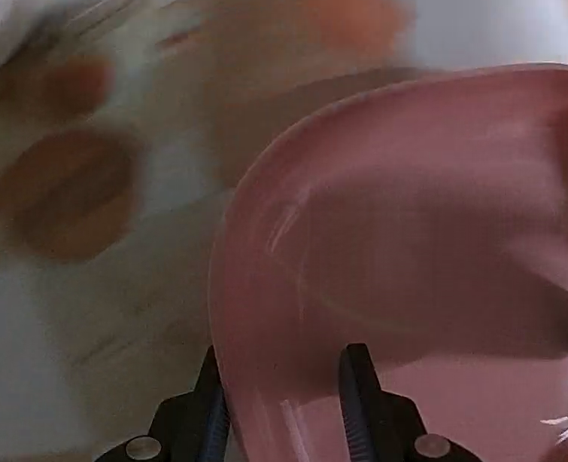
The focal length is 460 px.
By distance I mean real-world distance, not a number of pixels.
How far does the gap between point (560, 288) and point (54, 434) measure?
0.623 feet

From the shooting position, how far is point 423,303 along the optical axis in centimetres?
14.4

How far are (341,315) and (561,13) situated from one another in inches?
5.20

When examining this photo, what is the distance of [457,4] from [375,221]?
0.08 metres

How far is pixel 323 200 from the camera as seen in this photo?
138mm

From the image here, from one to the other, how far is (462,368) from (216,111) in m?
0.12

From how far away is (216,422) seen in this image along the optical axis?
0.295 ft

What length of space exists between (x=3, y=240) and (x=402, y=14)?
6.05 inches

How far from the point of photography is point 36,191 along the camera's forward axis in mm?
141

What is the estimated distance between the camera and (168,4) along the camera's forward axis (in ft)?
0.45

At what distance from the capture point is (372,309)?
14.2 centimetres

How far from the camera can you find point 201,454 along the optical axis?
0.08 m

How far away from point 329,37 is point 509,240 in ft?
0.28

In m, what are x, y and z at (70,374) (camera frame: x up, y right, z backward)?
(-0.049, -0.073, -0.142)

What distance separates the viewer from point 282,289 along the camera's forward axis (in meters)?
0.14

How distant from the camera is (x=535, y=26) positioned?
132 mm

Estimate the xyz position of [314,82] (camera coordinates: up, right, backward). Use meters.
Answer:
(0.045, 0.009, -0.136)

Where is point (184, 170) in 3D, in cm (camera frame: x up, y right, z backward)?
(1.8, -3.0, -13.9)
